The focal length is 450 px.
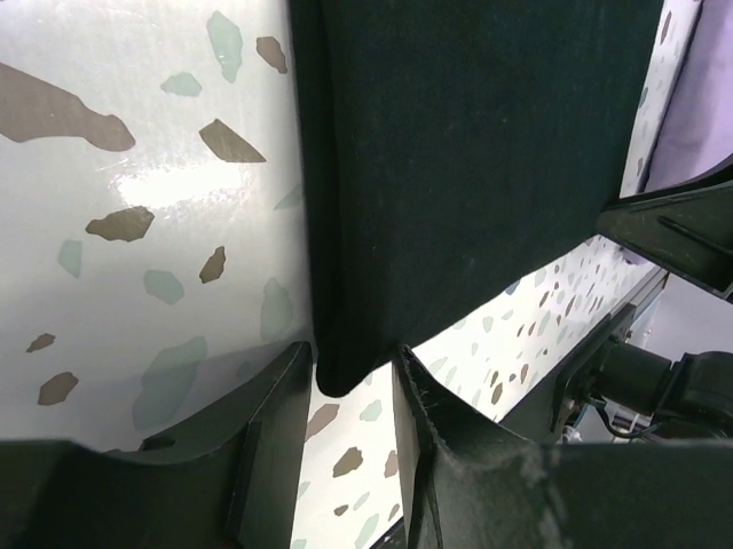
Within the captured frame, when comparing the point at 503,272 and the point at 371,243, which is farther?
the point at 503,272

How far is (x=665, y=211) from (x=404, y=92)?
0.210 meters

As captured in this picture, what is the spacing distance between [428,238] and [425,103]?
45 millimetres

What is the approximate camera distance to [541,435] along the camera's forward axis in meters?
0.429

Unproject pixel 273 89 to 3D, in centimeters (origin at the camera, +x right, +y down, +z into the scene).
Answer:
(-2.5, -4.7, 11.2)

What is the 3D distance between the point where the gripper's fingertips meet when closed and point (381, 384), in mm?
55

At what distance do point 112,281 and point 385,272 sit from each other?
0.251 ft

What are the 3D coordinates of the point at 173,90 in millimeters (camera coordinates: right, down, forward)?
(-43, -40, 95)

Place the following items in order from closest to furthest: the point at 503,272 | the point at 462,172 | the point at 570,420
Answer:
the point at 462,172 → the point at 503,272 → the point at 570,420

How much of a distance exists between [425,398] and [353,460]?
0.121 meters

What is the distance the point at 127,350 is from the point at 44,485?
0.277ft

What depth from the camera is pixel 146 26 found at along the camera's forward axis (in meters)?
0.087

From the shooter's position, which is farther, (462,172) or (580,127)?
(580,127)

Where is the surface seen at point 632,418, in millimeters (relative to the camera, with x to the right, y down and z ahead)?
(271, 146, 462)

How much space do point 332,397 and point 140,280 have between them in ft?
0.278

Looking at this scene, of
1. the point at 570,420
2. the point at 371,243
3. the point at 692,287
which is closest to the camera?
the point at 371,243

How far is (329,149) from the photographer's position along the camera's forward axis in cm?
12.4

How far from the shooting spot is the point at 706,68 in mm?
353

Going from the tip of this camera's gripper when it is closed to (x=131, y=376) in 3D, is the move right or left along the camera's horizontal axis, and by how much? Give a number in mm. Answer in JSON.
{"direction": "left", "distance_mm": 52}

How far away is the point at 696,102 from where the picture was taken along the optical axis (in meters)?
0.362

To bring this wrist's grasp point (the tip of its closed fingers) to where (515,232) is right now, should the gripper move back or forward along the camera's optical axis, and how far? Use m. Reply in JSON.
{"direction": "forward", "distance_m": 0.059}

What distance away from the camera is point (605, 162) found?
0.858 ft

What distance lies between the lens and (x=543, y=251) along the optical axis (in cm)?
23.9

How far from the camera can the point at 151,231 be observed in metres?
0.102

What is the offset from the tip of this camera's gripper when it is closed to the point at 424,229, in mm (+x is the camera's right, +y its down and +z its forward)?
(25, -41, 5)

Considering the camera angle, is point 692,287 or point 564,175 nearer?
point 564,175

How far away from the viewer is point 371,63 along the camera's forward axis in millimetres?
115
